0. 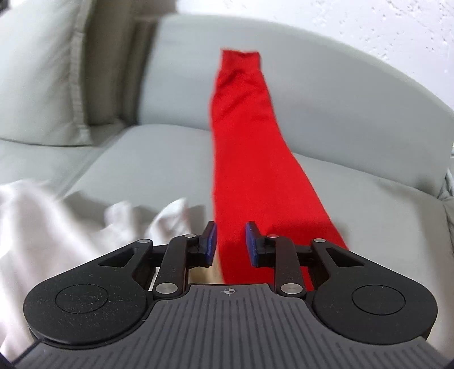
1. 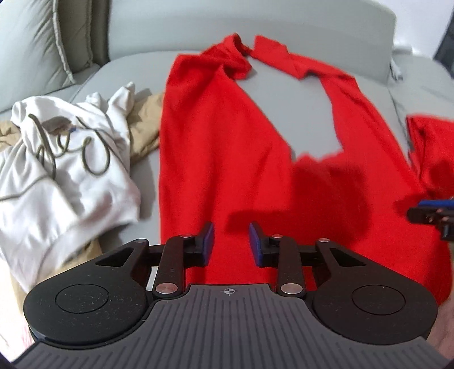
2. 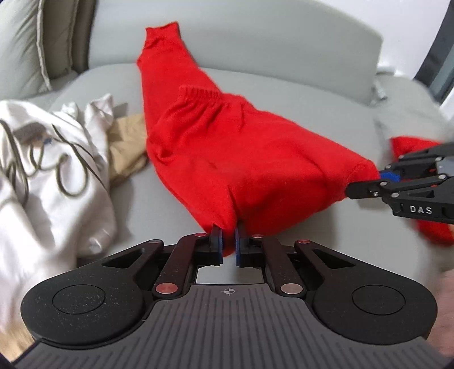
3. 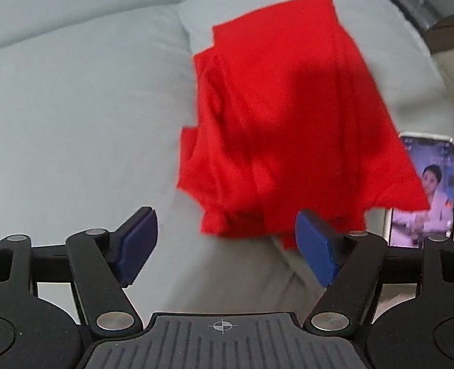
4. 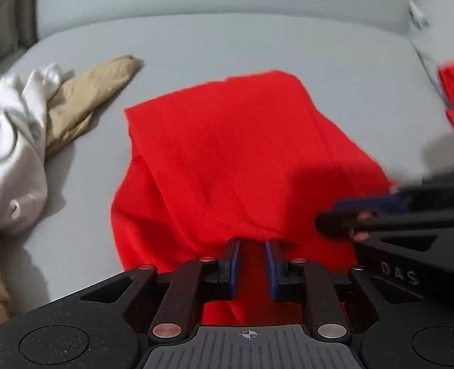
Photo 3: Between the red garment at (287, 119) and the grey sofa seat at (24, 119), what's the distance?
It's about 347 mm.

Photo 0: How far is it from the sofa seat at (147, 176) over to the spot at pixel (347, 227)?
That's roughly 300 mm.

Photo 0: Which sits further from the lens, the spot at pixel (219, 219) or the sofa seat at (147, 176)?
The sofa seat at (147, 176), it's more distant.

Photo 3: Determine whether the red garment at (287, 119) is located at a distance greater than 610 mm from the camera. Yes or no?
no

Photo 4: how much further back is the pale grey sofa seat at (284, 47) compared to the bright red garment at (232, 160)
The pale grey sofa seat at (284, 47) sits 183 mm further back.

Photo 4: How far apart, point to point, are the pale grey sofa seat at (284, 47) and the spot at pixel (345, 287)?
Estimated: 372 mm.

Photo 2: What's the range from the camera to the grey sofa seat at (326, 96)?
Depth: 488 mm.

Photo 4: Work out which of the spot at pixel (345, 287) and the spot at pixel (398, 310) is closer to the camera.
The spot at pixel (398, 310) is closest.

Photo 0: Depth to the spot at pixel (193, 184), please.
Close to 299 mm.

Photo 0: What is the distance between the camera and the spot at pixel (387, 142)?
Somewhere near 379 mm.

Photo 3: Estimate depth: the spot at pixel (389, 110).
The depth is 384 mm.

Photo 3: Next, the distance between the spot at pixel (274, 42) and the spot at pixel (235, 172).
Around 173 mm, point to point.

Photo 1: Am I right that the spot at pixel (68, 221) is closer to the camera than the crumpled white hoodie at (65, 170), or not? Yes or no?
yes

